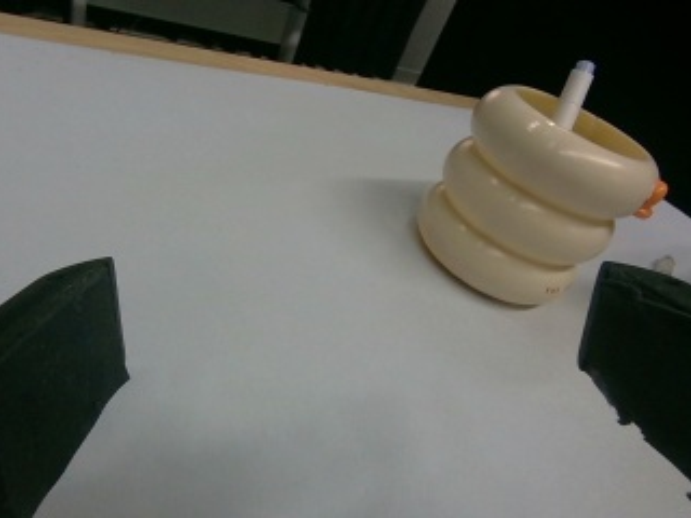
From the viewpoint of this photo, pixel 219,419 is 15.9 cm away.
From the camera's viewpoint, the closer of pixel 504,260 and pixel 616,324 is pixel 616,324.
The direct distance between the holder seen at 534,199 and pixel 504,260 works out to 3.6 cm.
